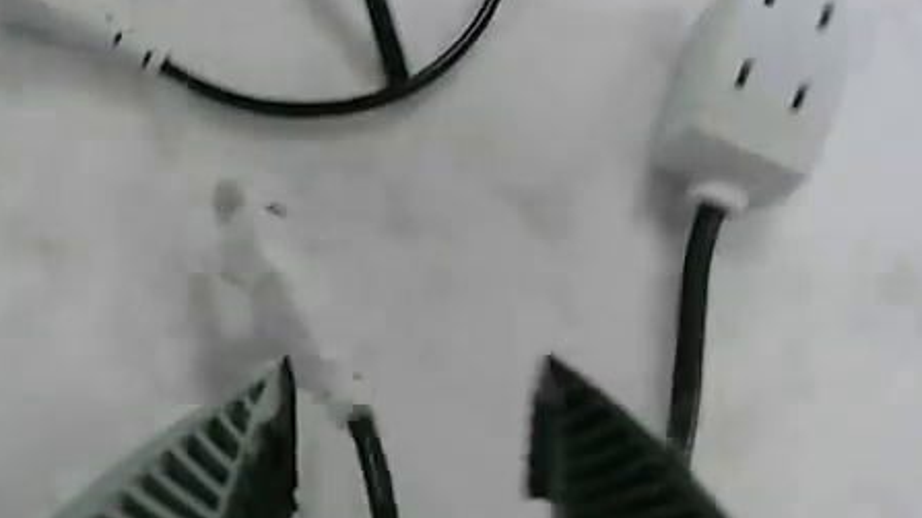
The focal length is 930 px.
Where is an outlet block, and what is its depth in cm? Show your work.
Pixel: (753, 85)
Endpoints: (684, 57), (837, 112)
Size in pixels = √((837 - 684)² + (112 - 57)²) = 163 px
Real size ≈ 3.2 cm
Distance from the camera = focal length · real size / size in pixels = 930 · 3.2 / 163 = 18.3 cm
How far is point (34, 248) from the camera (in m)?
0.190
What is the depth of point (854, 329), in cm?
19.0
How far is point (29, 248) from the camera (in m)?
0.190
